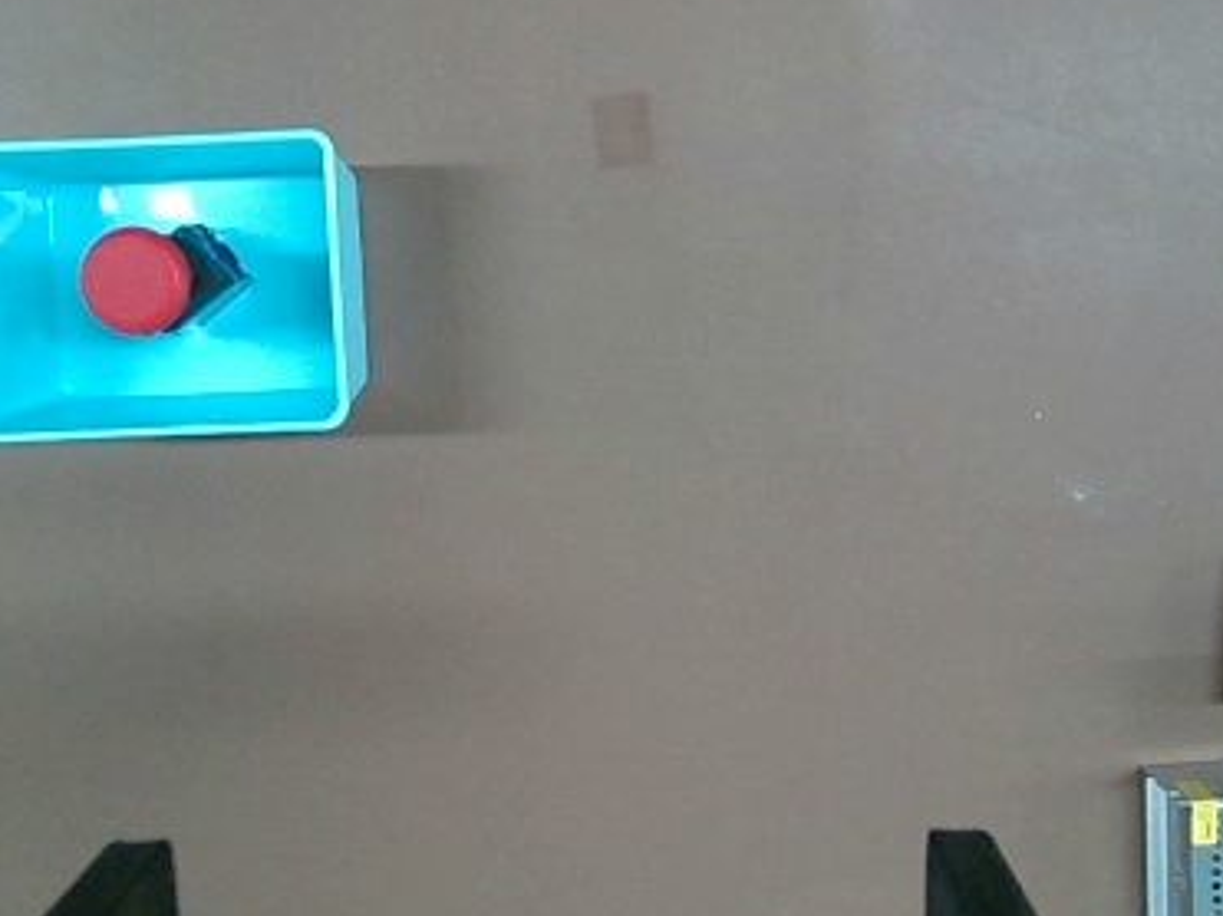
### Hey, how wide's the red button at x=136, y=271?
roughly 1.5 inches

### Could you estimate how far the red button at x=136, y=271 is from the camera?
roughly 17.4 inches

